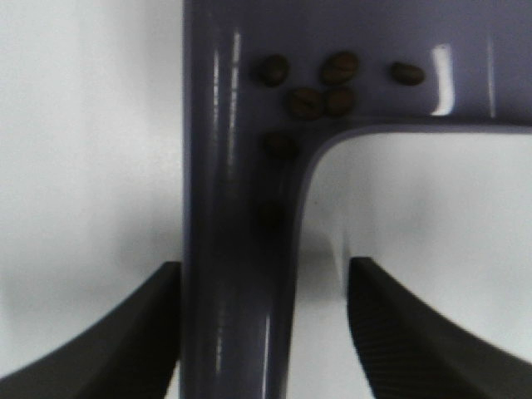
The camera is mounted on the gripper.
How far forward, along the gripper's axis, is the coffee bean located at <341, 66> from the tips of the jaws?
1.9 centimeters.
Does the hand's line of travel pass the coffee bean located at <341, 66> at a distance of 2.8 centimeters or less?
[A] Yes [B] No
[B] No
